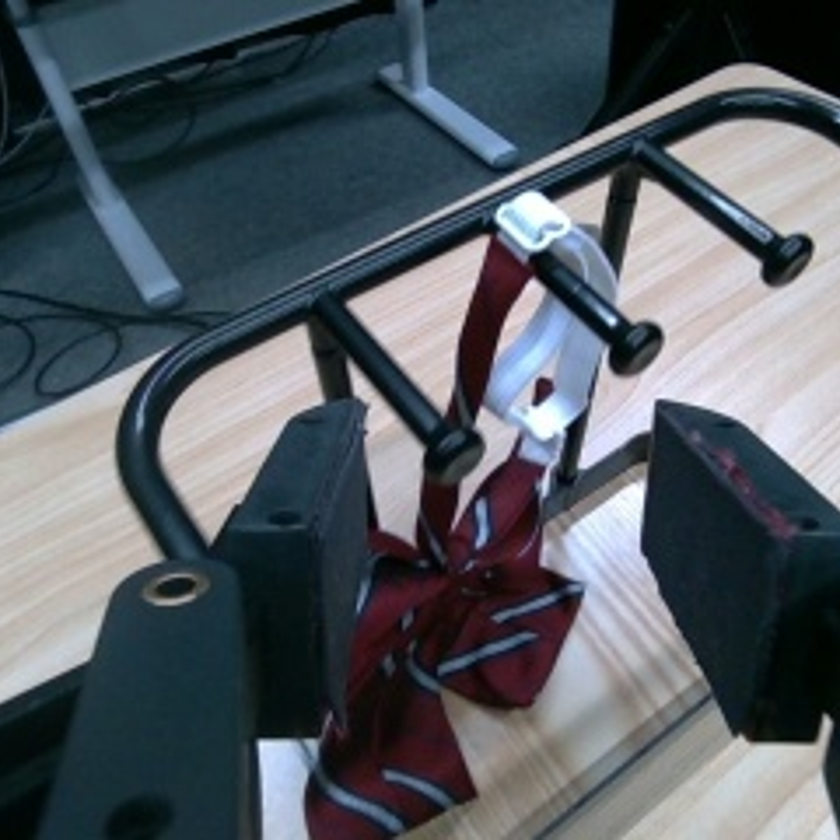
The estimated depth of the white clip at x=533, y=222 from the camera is 6.2 in.
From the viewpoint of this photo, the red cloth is 9.7 in away.
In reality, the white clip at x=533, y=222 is 0.5 in wide.
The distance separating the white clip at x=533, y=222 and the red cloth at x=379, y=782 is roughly 7.3 in.
